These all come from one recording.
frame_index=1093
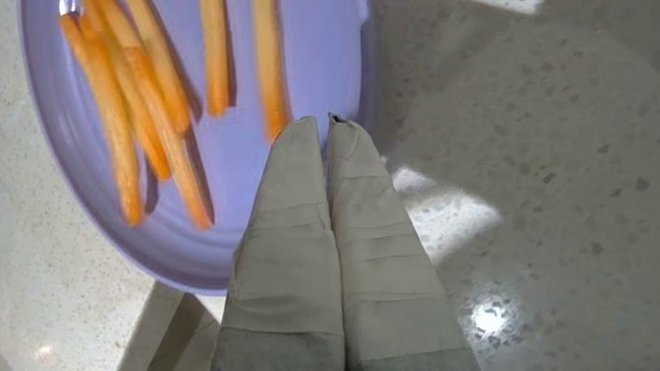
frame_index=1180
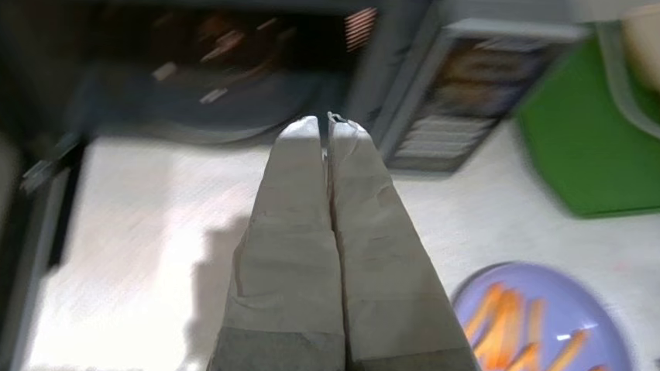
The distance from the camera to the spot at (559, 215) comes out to 63.9 cm.
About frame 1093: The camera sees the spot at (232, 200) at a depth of 22.4 cm.
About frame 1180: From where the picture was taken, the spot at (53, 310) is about 51.9 cm away.
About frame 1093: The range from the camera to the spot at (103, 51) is 22.7 cm.
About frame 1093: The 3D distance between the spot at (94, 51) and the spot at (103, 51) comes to 0.5 cm.
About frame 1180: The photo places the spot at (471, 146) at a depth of 53.6 cm.
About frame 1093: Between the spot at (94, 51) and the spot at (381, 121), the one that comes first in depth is the spot at (381, 121).
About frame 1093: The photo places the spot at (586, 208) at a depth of 15.4 cm.
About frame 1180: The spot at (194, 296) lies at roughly 54.5 cm from the camera.
